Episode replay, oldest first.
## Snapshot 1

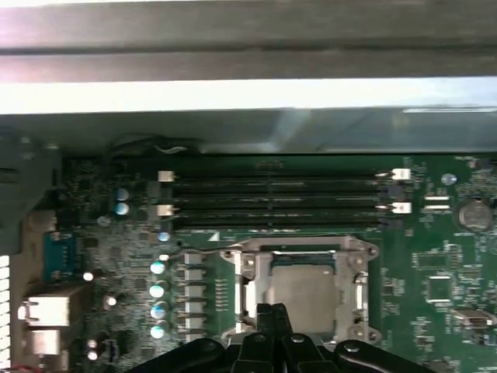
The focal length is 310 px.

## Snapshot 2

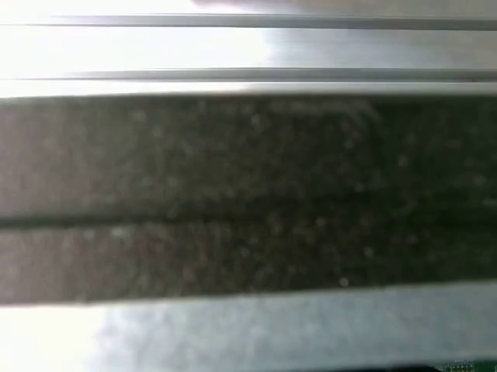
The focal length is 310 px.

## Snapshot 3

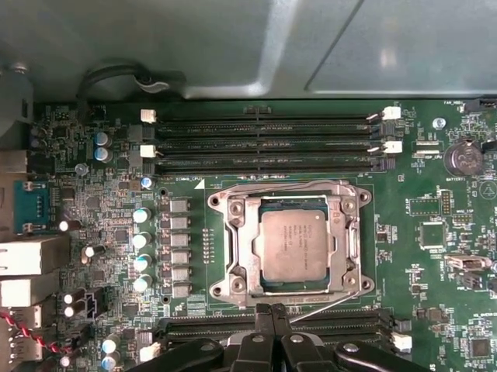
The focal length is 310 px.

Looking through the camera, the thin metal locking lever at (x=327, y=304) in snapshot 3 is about 7.5 inches away.
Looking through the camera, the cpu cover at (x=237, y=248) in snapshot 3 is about 7.3 inches away.
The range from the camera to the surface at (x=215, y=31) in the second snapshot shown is 8.1 inches.
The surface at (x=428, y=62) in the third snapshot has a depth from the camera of 5.9 inches.
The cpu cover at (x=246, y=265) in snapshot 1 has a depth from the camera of 7.7 inches.
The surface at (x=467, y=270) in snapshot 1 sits 7.9 inches from the camera.
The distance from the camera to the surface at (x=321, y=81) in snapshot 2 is 8.1 inches.
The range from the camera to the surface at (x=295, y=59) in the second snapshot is 8.1 inches.
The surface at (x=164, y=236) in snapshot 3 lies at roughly 7.5 inches from the camera.
